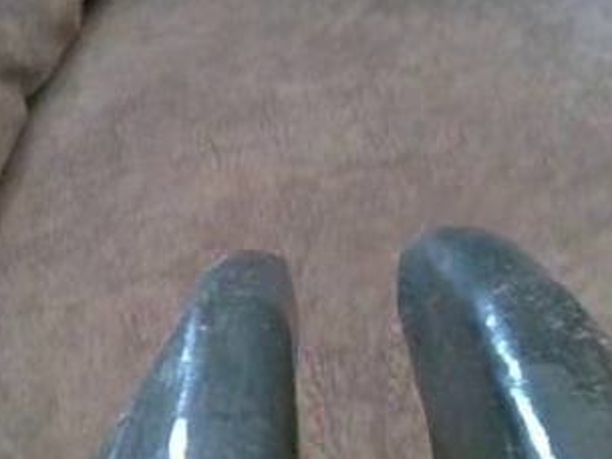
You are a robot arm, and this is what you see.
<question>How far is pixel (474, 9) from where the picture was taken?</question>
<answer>Approx. 0.296 m.</answer>
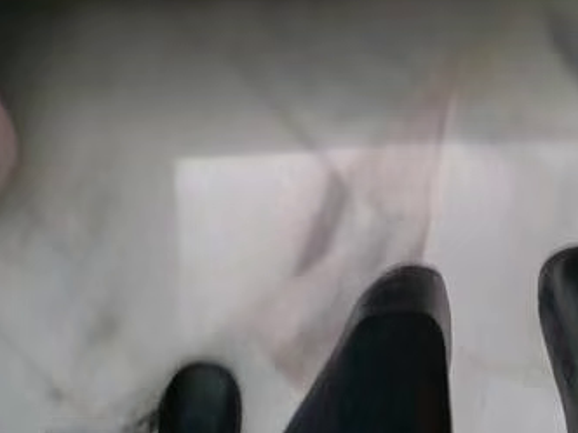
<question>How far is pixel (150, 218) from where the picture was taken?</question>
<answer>Approx. 0.673 m.</answer>
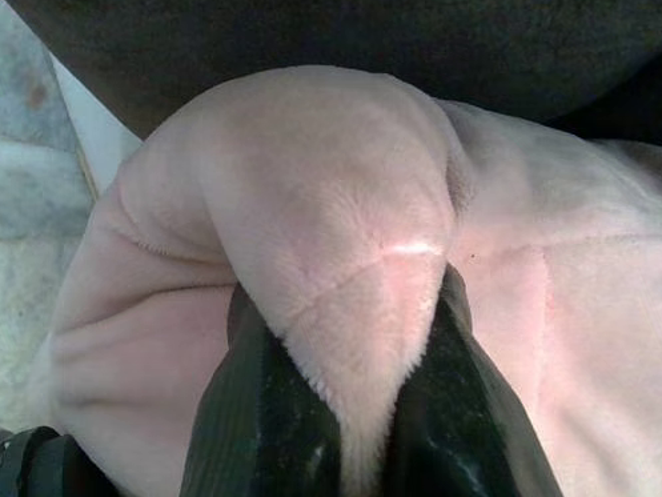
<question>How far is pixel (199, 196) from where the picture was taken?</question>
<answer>Approx. 0.082 m.</answer>
